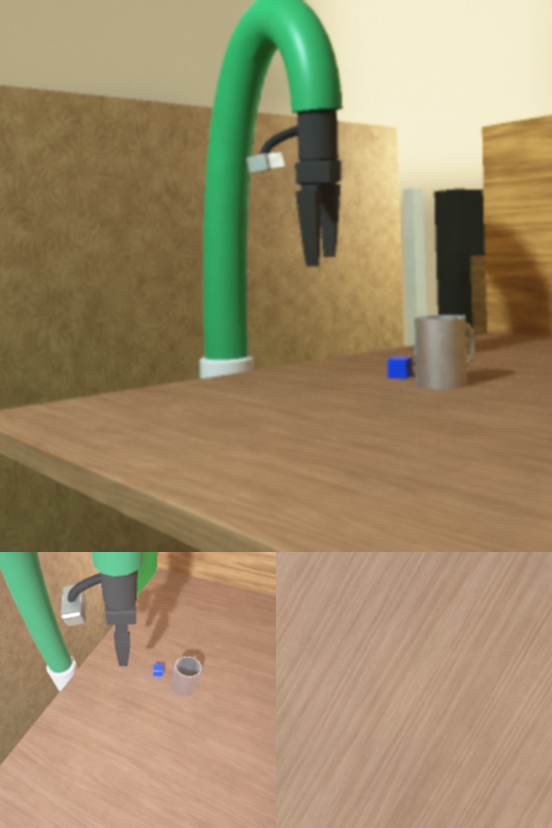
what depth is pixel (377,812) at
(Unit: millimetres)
Estimated at 313 mm.

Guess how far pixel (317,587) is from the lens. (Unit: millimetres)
I'd estimate 310 mm.

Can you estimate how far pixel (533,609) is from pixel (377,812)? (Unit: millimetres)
It's about 146 mm.

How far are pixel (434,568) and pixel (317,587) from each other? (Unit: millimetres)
About 63 mm.

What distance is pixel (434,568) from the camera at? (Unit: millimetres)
Depth: 307 mm.

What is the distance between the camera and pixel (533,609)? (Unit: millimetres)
Pixel (533,609) sits about 306 mm away.

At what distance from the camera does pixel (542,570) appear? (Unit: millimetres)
Roughly 305 mm from the viewpoint.

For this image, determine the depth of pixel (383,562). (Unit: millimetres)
The camera is 308 mm from pixel (383,562).

